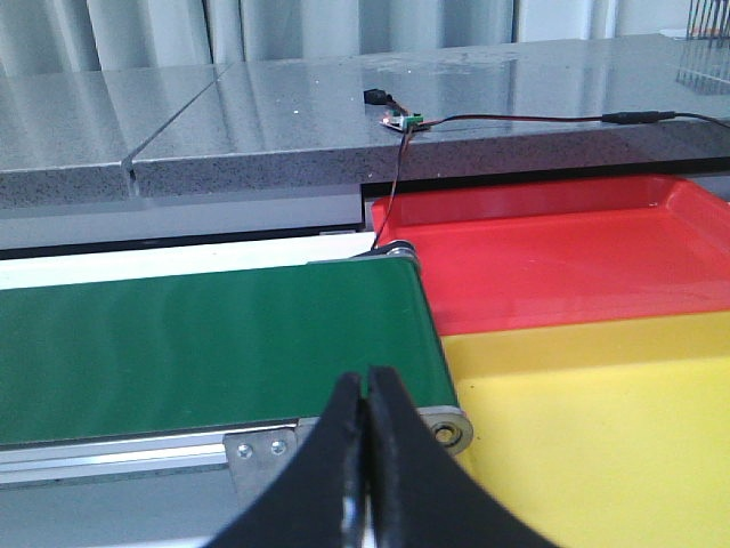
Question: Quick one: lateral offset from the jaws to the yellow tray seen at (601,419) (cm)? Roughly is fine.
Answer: Right: 14 cm.

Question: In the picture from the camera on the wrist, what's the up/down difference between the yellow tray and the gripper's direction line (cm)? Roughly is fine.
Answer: Down: 14 cm.

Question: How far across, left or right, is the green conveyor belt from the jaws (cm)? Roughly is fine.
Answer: Left: 9 cm.

